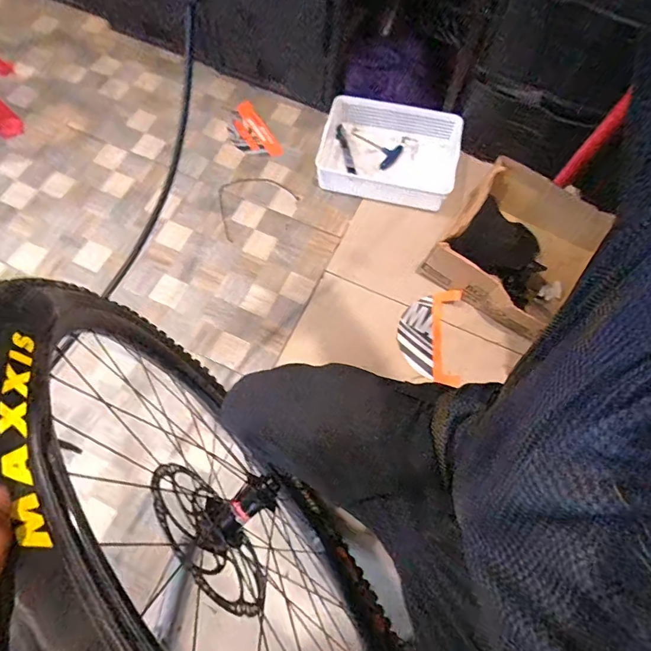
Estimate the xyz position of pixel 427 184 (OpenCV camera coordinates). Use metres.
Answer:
(0.240, -0.331, 1.030)

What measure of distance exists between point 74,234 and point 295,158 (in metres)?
0.574

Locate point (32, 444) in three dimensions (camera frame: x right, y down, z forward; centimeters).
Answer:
(-18.1, 7.3, 27.0)

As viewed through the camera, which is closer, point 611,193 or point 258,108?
point 611,193

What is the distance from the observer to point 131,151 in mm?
1127

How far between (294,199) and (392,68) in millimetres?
380

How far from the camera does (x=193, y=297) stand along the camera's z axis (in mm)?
982

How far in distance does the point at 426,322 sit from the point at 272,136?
0.648 meters

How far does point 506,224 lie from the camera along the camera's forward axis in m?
1.055

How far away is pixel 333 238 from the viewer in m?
1.050

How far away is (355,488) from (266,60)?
1.098 m

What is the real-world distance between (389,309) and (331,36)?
65.8 centimetres

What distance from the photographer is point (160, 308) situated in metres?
0.969

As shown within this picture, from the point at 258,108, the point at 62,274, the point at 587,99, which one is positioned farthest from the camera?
the point at 258,108

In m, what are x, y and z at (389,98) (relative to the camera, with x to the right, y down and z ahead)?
(0.163, -0.576, 1.110)

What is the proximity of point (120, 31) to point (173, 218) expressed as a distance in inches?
26.41

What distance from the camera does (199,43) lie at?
1165mm

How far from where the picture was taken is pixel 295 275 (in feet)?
3.313

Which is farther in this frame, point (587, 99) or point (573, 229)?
point (573, 229)

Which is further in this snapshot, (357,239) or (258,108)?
(258,108)

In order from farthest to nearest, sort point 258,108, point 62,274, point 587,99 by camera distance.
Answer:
point 258,108
point 62,274
point 587,99

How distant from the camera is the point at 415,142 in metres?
1.160

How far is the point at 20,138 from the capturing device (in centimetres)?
112.7
